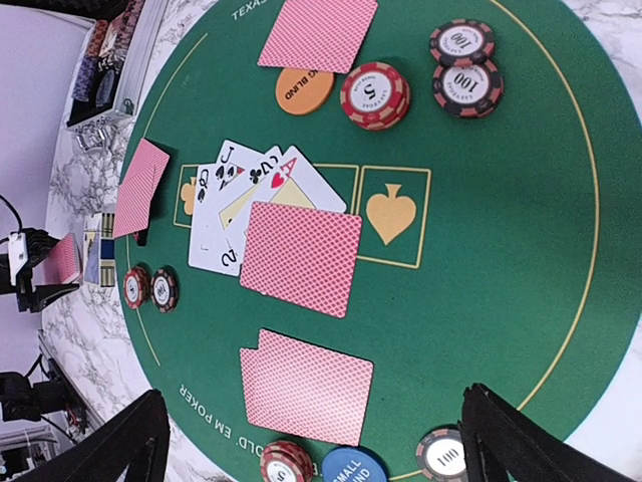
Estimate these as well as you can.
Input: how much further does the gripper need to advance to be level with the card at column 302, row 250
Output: approx. 0.138 m
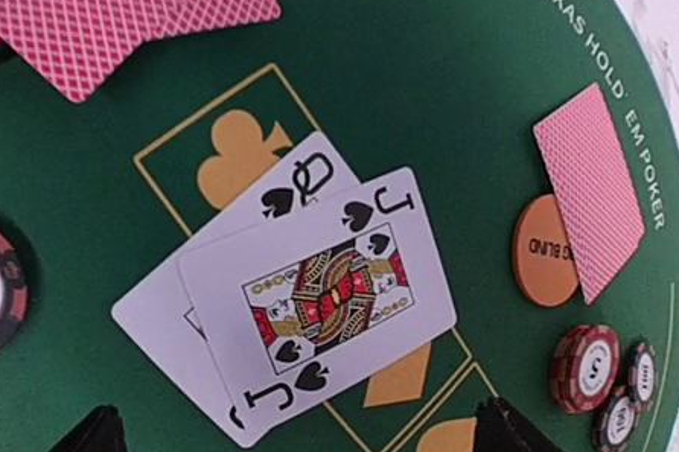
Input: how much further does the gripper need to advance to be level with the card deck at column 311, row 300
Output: approx. 0.069 m
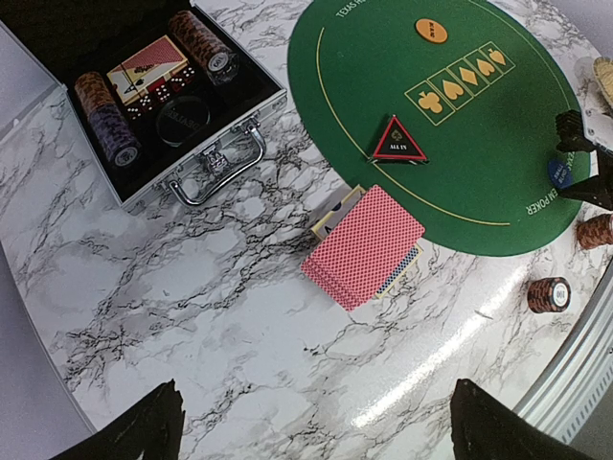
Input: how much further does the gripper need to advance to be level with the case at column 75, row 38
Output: approx. 0.254 m
